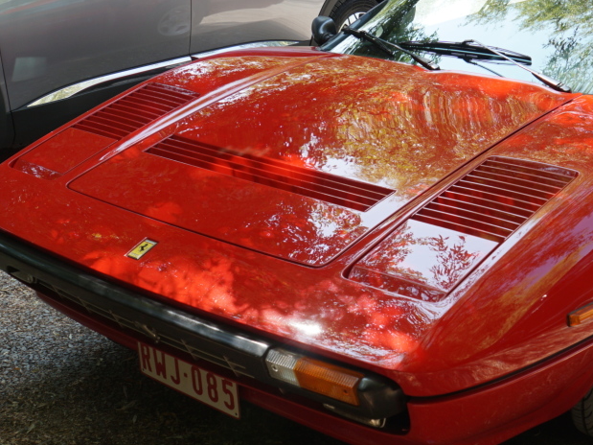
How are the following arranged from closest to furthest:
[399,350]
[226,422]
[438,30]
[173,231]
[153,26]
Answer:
1. [399,350]
2. [173,231]
3. [226,422]
4. [438,30]
5. [153,26]

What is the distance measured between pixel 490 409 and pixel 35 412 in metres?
1.49

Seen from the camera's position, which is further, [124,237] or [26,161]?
[26,161]

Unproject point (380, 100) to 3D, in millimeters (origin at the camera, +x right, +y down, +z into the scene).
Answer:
(264, -382, 2864)

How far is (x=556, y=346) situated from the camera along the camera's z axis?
2.08 m

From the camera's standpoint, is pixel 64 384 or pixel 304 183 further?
pixel 64 384

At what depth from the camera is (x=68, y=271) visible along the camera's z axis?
240 cm

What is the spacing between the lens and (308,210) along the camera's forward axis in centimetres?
234

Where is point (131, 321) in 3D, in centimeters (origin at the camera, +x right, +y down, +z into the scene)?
(-39, 24, 229)

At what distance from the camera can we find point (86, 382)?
121 inches

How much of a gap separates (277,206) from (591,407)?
3.32 ft

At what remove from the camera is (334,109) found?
9.24ft

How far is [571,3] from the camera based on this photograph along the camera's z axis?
10.5ft

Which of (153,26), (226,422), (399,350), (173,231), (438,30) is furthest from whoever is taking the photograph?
(153,26)

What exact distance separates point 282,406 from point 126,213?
0.68 m

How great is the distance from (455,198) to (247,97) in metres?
0.94

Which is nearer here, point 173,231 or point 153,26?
point 173,231

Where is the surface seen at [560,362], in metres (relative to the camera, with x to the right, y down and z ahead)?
(0.61, 0.32, 2.11)

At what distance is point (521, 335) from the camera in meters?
2.00

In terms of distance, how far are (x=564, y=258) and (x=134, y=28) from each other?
134 inches

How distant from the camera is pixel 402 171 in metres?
2.46

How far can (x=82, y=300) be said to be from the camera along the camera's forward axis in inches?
93.6

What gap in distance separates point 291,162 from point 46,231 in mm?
673
